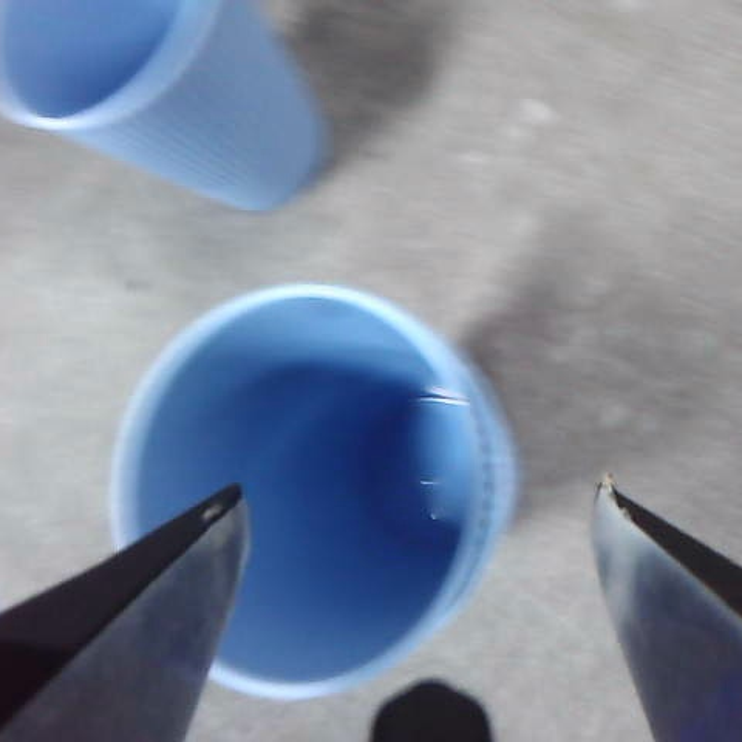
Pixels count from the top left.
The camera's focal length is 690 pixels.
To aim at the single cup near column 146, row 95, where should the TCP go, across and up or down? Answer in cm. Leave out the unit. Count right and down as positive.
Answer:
-7.7, -7.3
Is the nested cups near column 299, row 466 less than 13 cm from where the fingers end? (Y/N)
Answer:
Y
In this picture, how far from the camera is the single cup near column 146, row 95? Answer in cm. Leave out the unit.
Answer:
19.9
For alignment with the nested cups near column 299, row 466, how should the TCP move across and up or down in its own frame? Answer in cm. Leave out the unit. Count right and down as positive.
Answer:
-3.6, 2.9
